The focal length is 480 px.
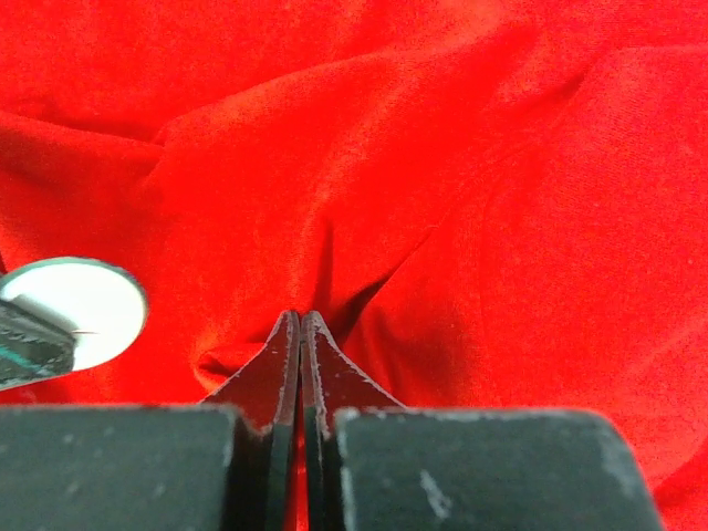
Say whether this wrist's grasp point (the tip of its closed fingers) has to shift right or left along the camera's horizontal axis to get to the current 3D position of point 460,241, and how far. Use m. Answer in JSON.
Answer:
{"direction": "right", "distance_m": 0.049}

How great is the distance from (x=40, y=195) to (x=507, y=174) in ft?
0.527

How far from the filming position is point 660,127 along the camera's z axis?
14.2 cm

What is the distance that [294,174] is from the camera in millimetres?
164

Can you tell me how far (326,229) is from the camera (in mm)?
160

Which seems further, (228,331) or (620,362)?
(228,331)

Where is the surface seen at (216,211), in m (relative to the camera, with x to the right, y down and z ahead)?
(-0.049, -0.019, 0.167)

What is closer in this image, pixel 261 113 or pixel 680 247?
pixel 680 247

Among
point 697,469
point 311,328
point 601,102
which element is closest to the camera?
point 311,328

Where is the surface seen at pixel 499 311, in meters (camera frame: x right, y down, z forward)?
(0.040, 0.013, 0.139)

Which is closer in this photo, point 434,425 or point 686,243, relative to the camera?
point 434,425

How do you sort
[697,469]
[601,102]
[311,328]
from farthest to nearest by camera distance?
[697,469]
[601,102]
[311,328]

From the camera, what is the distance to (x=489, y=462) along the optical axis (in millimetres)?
33

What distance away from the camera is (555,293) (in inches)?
5.44

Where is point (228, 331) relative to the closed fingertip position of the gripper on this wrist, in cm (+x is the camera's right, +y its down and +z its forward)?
(-2.8, 0.6, 1.8)

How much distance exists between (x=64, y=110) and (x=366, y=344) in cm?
14.5

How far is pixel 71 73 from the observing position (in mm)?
174

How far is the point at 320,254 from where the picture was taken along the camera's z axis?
16.0 cm

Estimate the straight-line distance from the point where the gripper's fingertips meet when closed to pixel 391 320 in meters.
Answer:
0.029

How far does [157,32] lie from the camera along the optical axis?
0.173 metres

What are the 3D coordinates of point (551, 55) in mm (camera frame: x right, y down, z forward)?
(63, -68, 161)

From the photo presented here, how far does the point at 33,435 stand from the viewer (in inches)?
1.22

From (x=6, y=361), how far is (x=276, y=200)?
9.4 centimetres

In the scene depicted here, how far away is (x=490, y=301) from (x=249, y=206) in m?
0.086

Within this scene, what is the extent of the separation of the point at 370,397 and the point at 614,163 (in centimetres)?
10.6

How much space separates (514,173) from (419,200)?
30mm

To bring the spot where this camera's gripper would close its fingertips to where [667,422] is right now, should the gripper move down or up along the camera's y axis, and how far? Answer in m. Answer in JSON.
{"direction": "down", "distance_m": 0.028}
